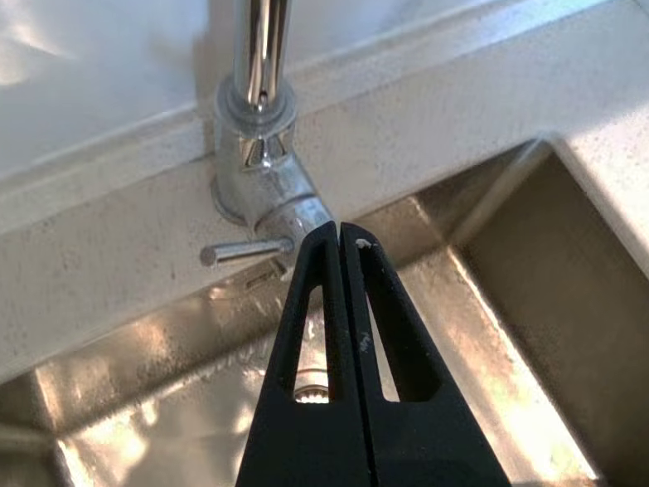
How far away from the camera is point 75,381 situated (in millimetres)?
388

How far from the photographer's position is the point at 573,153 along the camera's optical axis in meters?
0.436

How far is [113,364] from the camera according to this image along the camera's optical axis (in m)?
0.399

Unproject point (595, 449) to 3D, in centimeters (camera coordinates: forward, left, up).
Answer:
(54.0, -26.8, -20.4)

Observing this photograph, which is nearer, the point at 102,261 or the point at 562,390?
the point at 102,261

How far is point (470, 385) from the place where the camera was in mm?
576

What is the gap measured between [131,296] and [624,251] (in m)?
0.364

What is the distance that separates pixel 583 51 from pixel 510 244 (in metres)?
0.180

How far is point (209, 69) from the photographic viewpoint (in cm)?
32.4

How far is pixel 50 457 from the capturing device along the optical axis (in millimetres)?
484

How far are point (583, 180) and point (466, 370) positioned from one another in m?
0.241

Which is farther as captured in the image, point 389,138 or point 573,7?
point 573,7

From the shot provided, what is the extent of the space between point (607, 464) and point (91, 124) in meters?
0.550

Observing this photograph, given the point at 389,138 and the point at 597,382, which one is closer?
the point at 389,138

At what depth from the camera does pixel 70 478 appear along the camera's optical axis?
48.8 cm

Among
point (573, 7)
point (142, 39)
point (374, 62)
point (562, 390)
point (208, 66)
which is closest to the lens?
point (142, 39)

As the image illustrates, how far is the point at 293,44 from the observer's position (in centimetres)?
34.4

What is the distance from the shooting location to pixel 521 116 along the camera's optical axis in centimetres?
44.0

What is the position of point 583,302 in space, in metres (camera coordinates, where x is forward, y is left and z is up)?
(0.478, -0.224, -0.051)

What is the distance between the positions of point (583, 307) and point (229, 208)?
1.066 ft

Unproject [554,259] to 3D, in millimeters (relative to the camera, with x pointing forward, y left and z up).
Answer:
(491, -204, -14)

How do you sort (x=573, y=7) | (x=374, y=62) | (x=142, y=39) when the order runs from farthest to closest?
(x=573, y=7) → (x=374, y=62) → (x=142, y=39)

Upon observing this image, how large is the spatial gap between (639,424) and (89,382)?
46.3 centimetres
